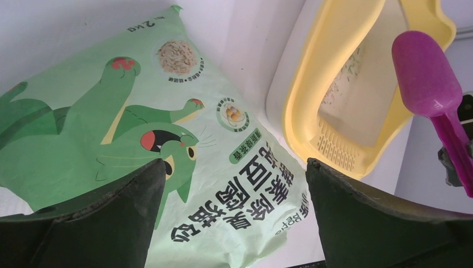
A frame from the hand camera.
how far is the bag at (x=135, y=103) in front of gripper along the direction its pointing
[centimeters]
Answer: around 7 cm
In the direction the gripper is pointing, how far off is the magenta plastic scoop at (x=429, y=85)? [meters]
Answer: around 0.15 m
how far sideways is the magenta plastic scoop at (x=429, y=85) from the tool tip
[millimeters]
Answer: 235 mm to the right
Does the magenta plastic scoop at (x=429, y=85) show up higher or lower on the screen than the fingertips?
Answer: higher
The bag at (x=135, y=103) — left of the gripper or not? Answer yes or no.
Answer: yes
